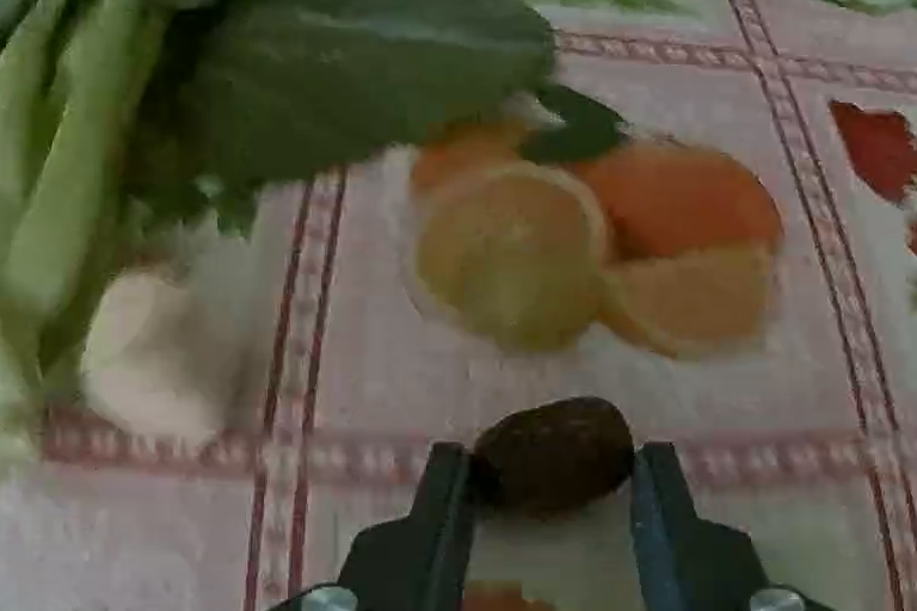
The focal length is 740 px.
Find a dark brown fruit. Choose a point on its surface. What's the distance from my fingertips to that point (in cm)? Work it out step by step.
Where the fingertips would meet: pixel (548, 466), depth ≈ 13.1 cm
Dark brown fruit: pixel (557, 457), depth ≈ 11.9 cm
Ahead = object depth - fingertip depth = 11.9 - 13.1 = -1.2 cm
Right of the fingertips ≈ 0.1 cm
Down from the fingertips ≈ -0.5 cm
Total distance = √(ahead² + right² + down²) = √((-1.2)² + 0.1² + (-0.5)²) = 1.3 cm
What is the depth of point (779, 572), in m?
0.125
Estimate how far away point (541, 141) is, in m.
0.179
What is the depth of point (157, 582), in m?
0.109
